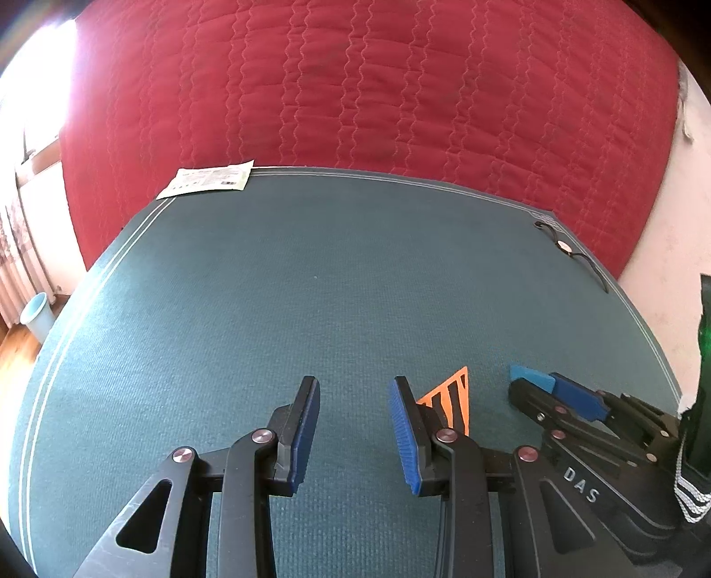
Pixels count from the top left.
Query: For the point at (555, 498) and the point at (503, 230), whose distance to the camera is larger?
Result: The point at (503, 230).
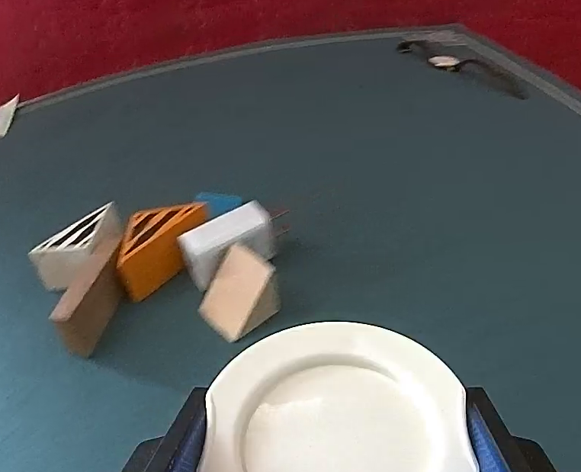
Query: For the point at (219, 92) and the point at (368, 219), whose distance to the camera is larger?
Result: The point at (219, 92).
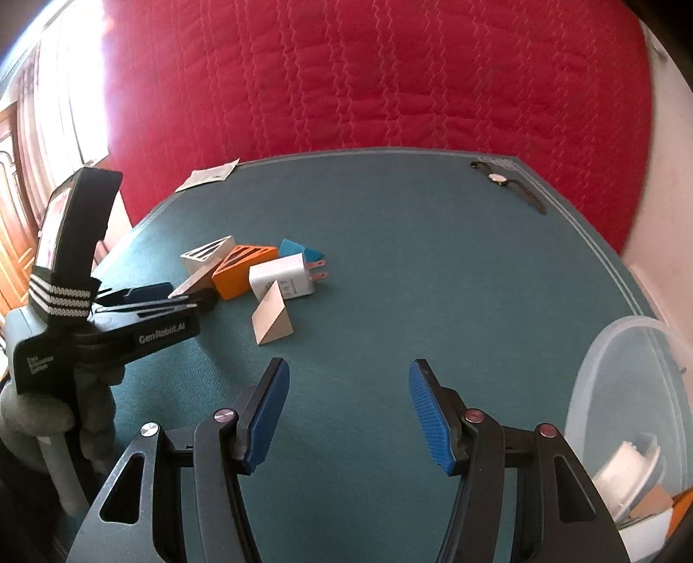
Query: For the point at (559, 259) and the point at (306, 398), whose distance to the camera is larger?
Result: The point at (559, 259).
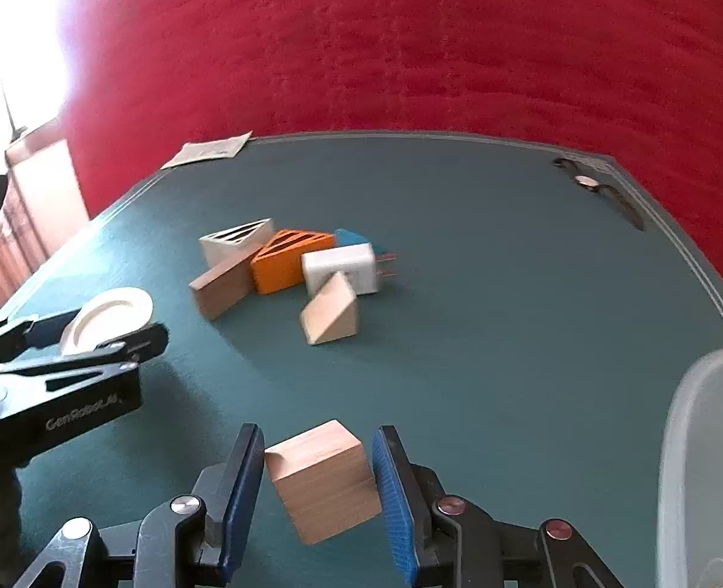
Query: For the point at (159, 171) and the point at (264, 514), whose distance to the camera is larger?
Result: The point at (159, 171).
